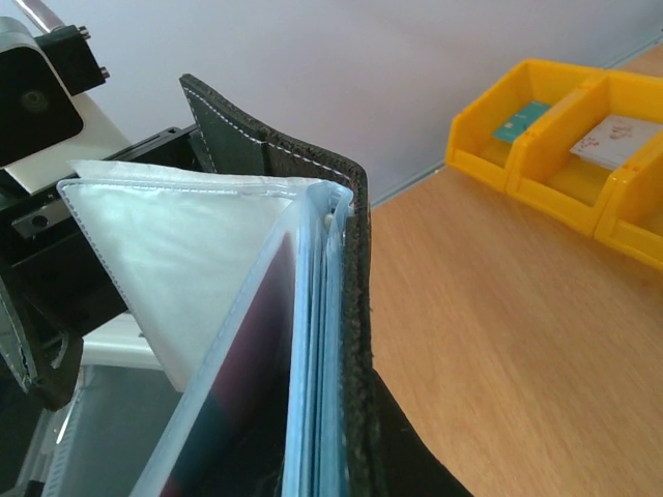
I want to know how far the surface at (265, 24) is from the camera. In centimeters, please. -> 52.8 centimeters.
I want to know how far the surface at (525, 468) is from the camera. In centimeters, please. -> 35.3 centimeters.
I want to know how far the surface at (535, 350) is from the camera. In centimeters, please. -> 40.7 centimeters.
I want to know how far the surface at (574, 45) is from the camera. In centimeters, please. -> 62.3 centimeters.
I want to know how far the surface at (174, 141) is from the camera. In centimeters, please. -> 18.6 centimeters.
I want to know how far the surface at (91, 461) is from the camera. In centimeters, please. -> 62.8 centimeters.
